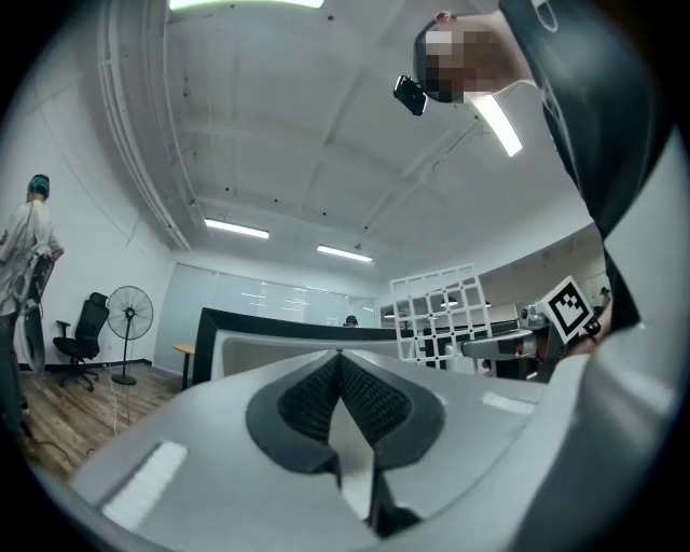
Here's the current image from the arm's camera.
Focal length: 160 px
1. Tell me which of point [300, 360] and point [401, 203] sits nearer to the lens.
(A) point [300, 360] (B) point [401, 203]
(A) point [300, 360]
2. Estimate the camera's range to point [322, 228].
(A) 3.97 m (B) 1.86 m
(A) 3.97 m
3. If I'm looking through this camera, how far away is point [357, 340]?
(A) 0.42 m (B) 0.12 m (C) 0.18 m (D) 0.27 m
(D) 0.27 m
